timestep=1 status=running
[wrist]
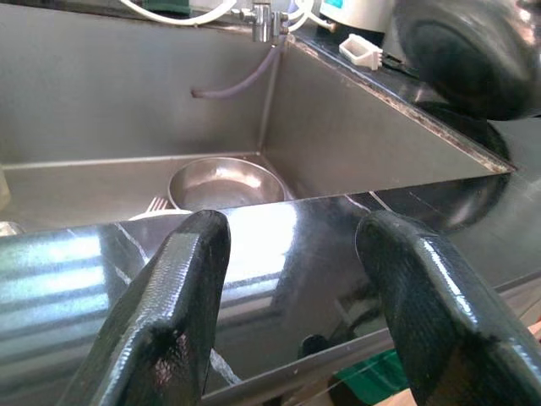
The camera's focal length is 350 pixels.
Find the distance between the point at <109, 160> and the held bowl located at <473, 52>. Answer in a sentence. The vector from the point at <109, 160> to the held bowl located at <473, 52> has a length of 0.505 m.
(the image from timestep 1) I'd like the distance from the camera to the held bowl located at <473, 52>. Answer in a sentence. The distance from the camera to the held bowl located at <473, 52> is 0.292 m.
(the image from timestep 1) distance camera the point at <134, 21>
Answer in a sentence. Looking through the camera, the point at <134, 21> is about 0.443 m away.
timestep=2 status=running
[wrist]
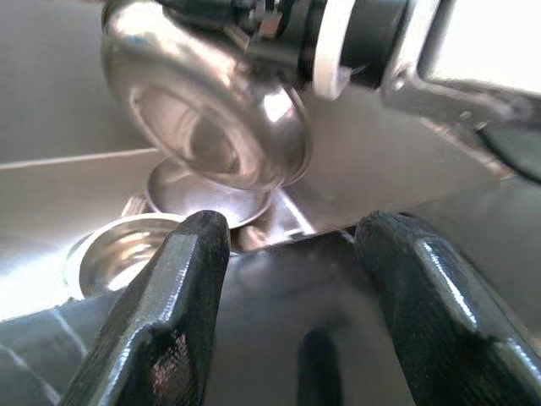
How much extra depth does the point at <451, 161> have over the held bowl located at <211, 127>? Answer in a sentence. Measured from the camera, the point at <451, 161> sits behind the held bowl located at <211, 127> by 0.074 m.
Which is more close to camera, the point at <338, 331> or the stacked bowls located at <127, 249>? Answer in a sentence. In this photo, of the point at <338, 331> and the stacked bowls located at <127, 249>, the one closer to the camera is the point at <338, 331>.
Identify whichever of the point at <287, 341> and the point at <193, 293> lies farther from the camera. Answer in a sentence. Looking at the point at <287, 341> and the point at <193, 293>, the one further back is the point at <287, 341>.
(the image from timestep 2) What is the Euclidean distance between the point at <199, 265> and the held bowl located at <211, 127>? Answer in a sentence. A string stretched from the point at <199, 265> to the held bowl located at <211, 127> would measure 0.162 m.
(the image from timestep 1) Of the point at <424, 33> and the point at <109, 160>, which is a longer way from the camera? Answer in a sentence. Comparing the point at <109, 160> and the point at <424, 33>, the more distant object is the point at <109, 160>.
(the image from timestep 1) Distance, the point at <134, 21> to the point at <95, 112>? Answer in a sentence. A straight line from the point at <134, 21> to the point at <95, 112> would be 0.139 m long.
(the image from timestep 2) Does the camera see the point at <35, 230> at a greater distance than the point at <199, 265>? yep
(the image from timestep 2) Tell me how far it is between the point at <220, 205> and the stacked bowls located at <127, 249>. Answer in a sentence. distance from the point at <220, 205> to the stacked bowls located at <127, 249> is roughly 0.144 m
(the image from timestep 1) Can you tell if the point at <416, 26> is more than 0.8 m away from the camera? nope
